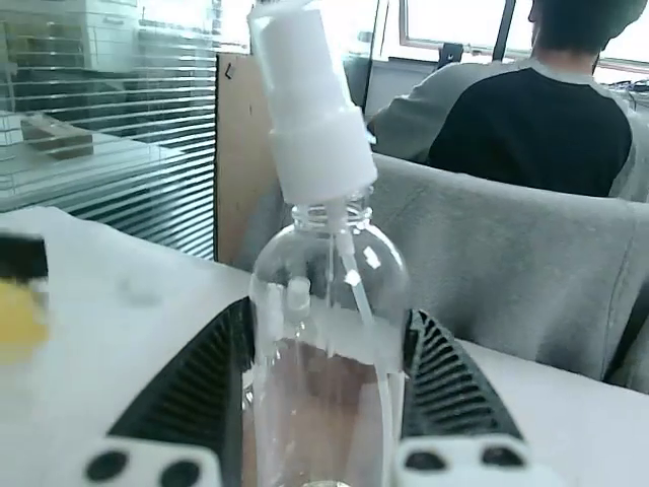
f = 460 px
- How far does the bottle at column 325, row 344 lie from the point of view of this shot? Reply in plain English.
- 11.5 centimetres from the camera.
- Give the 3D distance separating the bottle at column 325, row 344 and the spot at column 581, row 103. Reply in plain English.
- That's roughly 67.5 centimetres.
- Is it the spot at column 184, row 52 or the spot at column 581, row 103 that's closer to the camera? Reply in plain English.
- The spot at column 581, row 103 is closer to the camera.
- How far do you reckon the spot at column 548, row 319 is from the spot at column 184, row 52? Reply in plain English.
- Around 98.3 centimetres, point to point.
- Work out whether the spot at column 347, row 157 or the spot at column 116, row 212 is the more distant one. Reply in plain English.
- Looks like the spot at column 116, row 212.
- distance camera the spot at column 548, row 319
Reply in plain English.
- That's 52.6 centimetres.
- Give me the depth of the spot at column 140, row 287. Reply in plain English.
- Depth: 55.6 centimetres.
